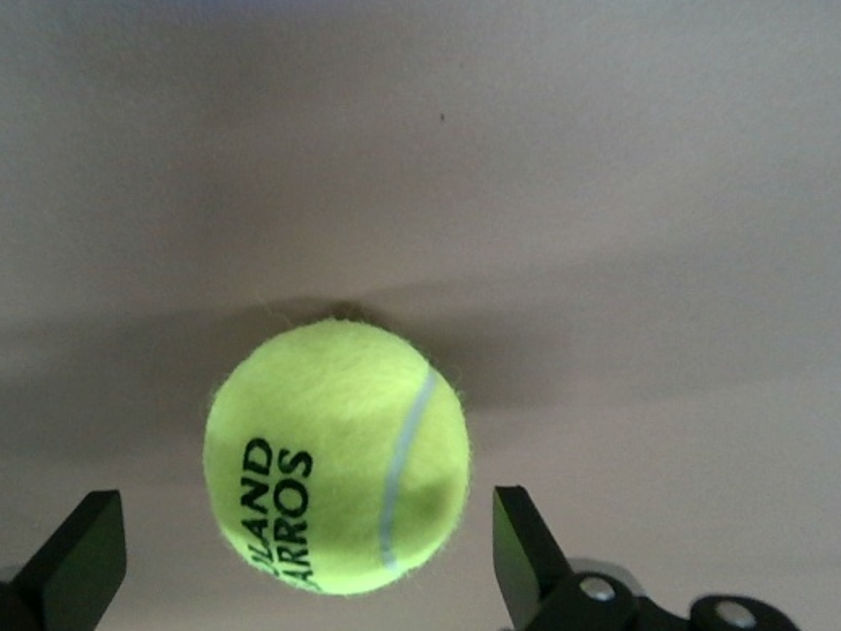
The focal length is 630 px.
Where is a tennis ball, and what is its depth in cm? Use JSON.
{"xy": [337, 440], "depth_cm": 13.8}
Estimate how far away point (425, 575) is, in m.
0.240
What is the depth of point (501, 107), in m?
0.153
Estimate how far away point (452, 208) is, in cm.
16.7
